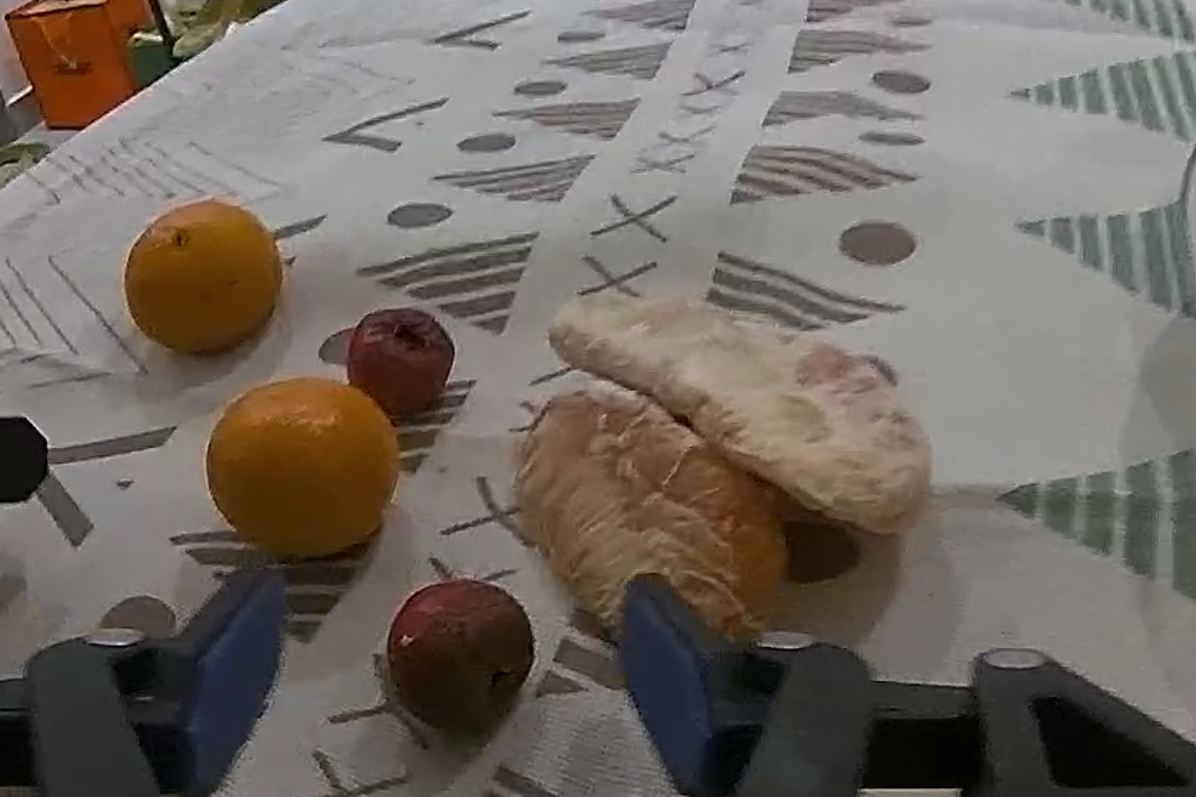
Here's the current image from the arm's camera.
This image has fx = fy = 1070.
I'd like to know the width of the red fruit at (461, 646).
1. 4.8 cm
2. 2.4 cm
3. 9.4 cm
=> 2.
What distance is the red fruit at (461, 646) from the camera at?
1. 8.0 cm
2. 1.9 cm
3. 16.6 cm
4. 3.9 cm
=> 3.
